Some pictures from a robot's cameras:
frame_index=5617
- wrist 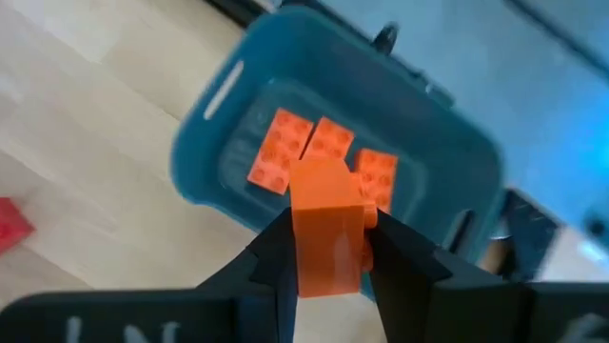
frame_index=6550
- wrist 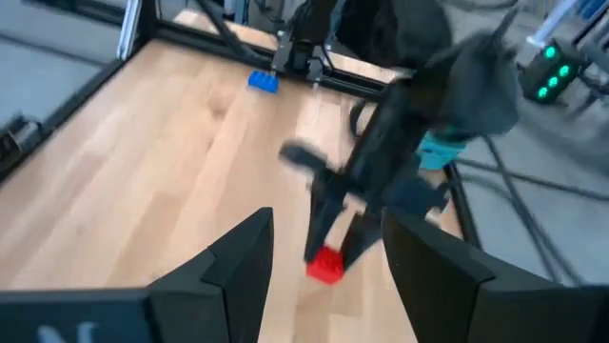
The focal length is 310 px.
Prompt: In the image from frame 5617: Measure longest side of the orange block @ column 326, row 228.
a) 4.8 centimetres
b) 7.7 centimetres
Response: a

